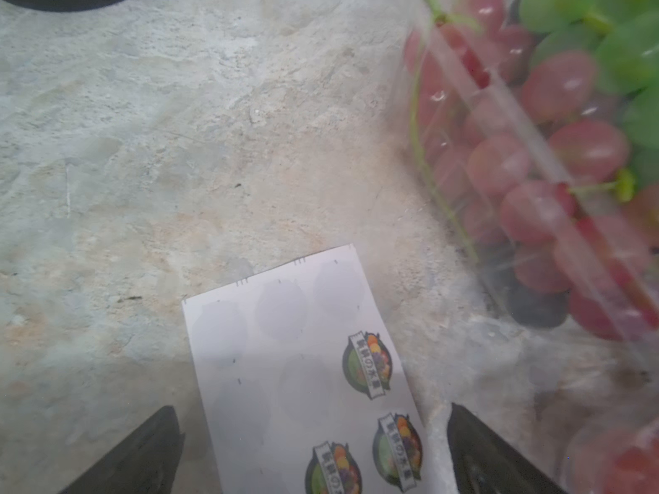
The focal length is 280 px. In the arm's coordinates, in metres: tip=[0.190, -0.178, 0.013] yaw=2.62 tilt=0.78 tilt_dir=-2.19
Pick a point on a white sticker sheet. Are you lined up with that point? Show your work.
White sticker sheet: at (303, 370)
Spot straight below the gripper: (313, 409)
Gap right in the picture ≈ -0.004 m
Gap up in the picture ≈ 0.013 m
Picture right, in the arm's axes = (cos(yaw), sin(yaw)) = (cos(2.62), sin(2.62)) = (-0.867, 0.498)
Picture up, in the arm's axes = (-sin(yaw), cos(yaw)) = (-0.498, -0.867)
Move = gap right × picture right + gap up × picture up = -0.004 × (-0.867, 0.498) + 0.013 × (-0.498, -0.867) = (-0.003, -0.013) m
Target = tip + move = (0.190, -0.178) + (-0.003, -0.013) = (0.187, -0.191) m
Distance to move = √((-0.003)² + (-0.013)²) = 0.013 m
Lined up (within 0.02 m)? 0.013 < 0.02, so yes
